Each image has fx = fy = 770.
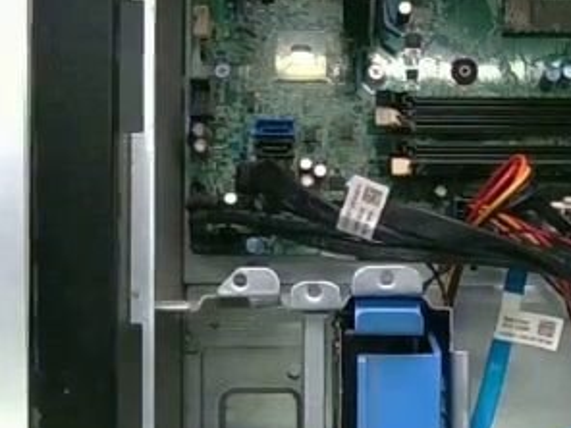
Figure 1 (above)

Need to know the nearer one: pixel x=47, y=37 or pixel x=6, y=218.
Pixel x=47, y=37.

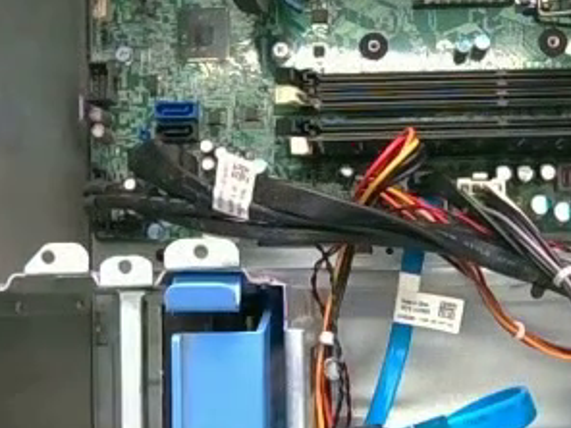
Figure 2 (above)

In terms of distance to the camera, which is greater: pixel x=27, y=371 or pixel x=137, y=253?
Pixel x=137, y=253.

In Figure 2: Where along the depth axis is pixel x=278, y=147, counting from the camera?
326 millimetres.

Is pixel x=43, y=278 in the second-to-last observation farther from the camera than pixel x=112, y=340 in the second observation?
No.

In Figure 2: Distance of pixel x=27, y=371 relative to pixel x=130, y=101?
123 millimetres.

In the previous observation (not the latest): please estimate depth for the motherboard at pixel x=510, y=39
337 millimetres.

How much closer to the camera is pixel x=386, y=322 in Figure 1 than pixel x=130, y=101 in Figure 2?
150 millimetres.

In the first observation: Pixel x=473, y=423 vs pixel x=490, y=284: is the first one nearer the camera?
Yes.

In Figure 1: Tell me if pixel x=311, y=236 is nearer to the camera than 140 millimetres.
No.

